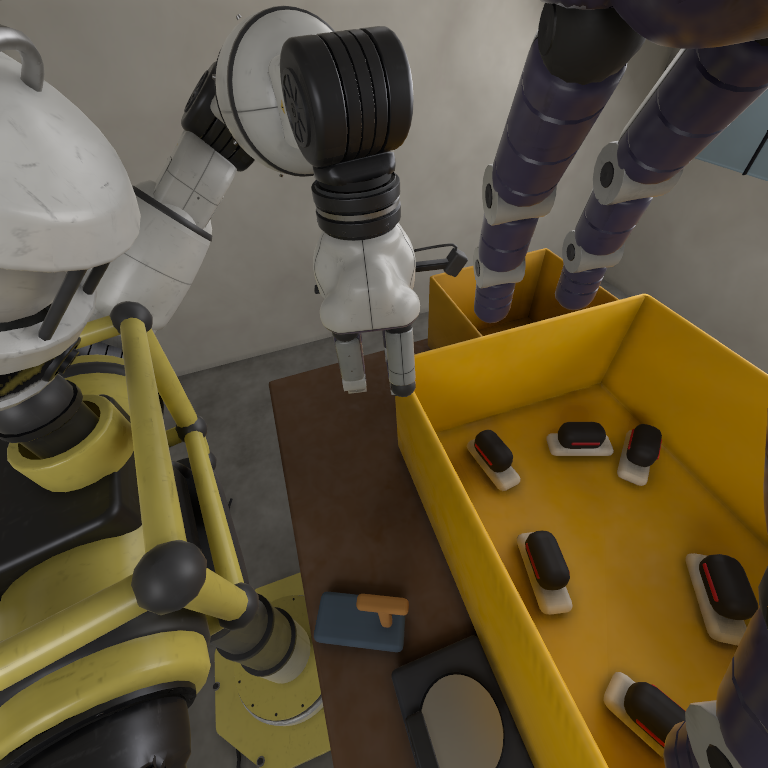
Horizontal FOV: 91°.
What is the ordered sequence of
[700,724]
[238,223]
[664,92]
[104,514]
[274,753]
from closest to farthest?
[700,724]
[664,92]
[104,514]
[274,753]
[238,223]

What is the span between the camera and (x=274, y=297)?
233.9 centimetres

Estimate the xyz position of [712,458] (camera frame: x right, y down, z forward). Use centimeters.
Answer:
(77.3, 17.5, 88.0)

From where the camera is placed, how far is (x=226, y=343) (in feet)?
8.04

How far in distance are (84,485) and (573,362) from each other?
107.6cm

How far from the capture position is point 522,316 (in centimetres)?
140.4

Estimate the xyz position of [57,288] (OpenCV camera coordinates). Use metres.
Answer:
(-0.225, -0.066, 0.258)

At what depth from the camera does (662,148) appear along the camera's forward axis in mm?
154

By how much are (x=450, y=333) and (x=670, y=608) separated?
0.80m

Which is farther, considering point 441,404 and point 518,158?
point 441,404

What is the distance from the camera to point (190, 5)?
1.41m

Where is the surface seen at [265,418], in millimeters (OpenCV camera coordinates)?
(-699, 204, 2205)

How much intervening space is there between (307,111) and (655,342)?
1.00 m

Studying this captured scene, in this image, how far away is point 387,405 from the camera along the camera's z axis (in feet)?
3.84

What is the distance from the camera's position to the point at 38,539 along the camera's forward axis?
1.216ft

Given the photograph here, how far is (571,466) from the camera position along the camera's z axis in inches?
38.30

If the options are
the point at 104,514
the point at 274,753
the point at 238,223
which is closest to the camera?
the point at 104,514

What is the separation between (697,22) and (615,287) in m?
3.38

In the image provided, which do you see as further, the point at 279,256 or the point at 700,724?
the point at 279,256

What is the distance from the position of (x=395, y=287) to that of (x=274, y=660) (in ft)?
3.75

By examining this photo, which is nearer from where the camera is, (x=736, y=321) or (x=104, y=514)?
(x=104, y=514)

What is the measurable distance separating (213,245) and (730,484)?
2288 millimetres

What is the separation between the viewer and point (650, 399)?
1.00 metres
